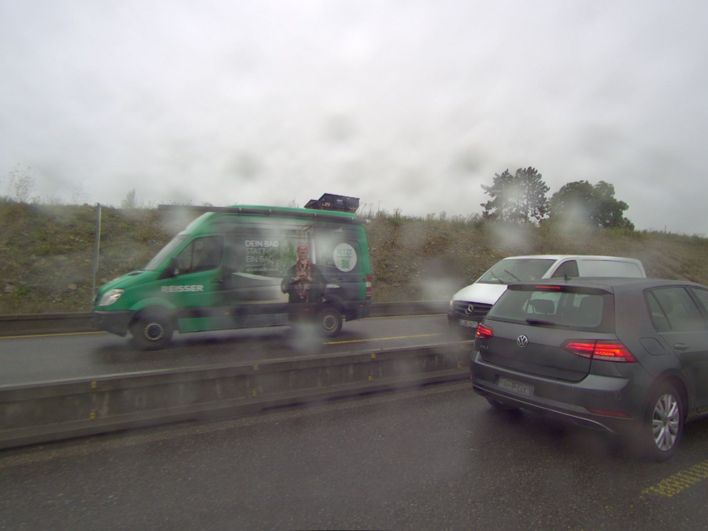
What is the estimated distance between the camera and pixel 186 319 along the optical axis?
818cm

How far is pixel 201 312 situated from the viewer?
8438 millimetres

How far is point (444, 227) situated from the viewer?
34.1 meters

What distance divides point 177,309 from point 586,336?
7.02m

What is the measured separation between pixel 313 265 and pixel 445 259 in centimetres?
2038

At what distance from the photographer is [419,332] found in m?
10.4

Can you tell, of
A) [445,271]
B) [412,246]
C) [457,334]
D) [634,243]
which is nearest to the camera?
[457,334]

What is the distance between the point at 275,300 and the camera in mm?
9118

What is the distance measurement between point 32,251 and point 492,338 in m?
19.3

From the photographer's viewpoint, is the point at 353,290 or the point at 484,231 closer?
the point at 353,290

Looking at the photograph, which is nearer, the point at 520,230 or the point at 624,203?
the point at 520,230

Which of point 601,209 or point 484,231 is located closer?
point 484,231

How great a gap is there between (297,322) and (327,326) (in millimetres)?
817

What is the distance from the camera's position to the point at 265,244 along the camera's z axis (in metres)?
8.97

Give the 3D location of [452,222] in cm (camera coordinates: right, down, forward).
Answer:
(811, -341, 3608)

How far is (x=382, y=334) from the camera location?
10.1 meters

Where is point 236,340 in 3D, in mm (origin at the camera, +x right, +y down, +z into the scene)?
(-2363, 1440, 8682)

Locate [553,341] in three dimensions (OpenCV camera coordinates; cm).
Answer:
(152, 55, 336)

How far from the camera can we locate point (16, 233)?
17863 millimetres

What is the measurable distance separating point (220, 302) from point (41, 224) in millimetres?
14667

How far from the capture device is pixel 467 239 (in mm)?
33010

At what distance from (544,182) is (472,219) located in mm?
32861

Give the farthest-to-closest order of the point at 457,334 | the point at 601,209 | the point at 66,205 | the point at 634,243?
1. the point at 601,209
2. the point at 634,243
3. the point at 66,205
4. the point at 457,334
